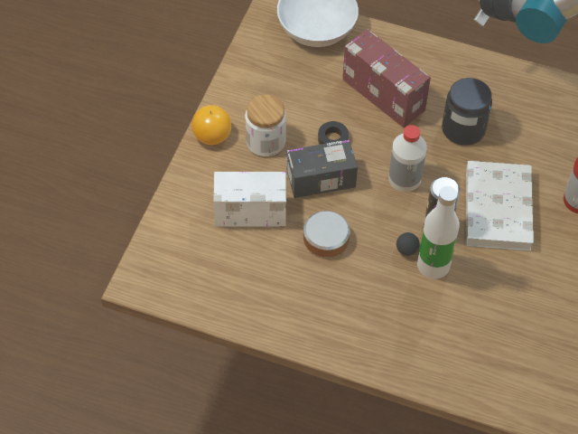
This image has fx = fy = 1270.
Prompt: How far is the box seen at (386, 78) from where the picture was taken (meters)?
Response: 2.43 m

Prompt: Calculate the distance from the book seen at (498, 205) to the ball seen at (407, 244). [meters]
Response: 0.20 m

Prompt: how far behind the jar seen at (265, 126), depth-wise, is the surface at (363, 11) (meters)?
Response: 1.12 m

